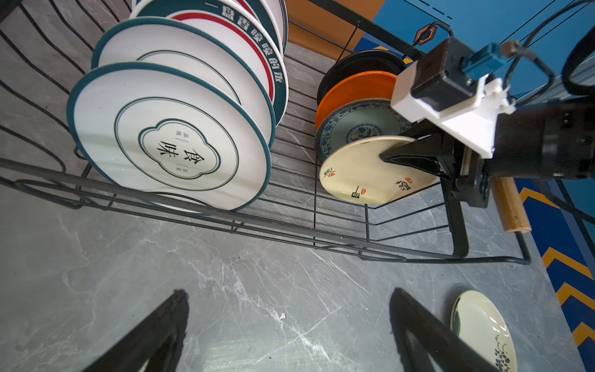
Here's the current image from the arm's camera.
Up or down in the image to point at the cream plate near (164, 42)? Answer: up
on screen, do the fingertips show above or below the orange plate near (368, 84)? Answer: below
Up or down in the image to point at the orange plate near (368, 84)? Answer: up
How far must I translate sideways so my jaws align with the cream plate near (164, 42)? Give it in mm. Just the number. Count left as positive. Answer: 104
